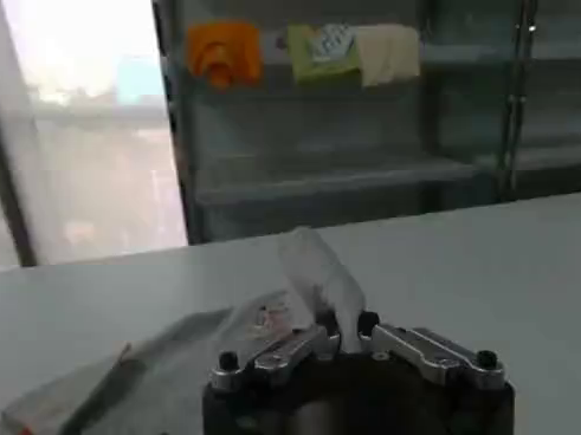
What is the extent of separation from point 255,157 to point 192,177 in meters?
0.290

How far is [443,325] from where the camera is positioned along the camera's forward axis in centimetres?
35.7

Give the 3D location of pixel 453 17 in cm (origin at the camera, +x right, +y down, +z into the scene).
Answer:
(56.3, -69.1, 130.2)

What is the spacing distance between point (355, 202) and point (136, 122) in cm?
91.8

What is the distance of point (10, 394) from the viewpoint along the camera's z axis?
0.319 m

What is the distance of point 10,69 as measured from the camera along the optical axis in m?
1.478

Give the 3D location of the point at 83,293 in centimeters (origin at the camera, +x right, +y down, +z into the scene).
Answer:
(-23.7, 8.8, 46.5)

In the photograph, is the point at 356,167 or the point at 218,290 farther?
the point at 356,167

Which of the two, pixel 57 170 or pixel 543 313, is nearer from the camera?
pixel 543 313

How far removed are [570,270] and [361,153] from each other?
109.5 cm

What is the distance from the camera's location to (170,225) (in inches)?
67.43

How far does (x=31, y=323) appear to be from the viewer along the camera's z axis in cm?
41.4

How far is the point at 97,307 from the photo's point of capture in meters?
0.432

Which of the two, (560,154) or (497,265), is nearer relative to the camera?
(497,265)

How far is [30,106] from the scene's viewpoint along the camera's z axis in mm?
1522

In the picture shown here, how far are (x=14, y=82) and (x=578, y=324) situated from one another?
180.6cm

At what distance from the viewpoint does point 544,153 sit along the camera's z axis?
4.580 feet
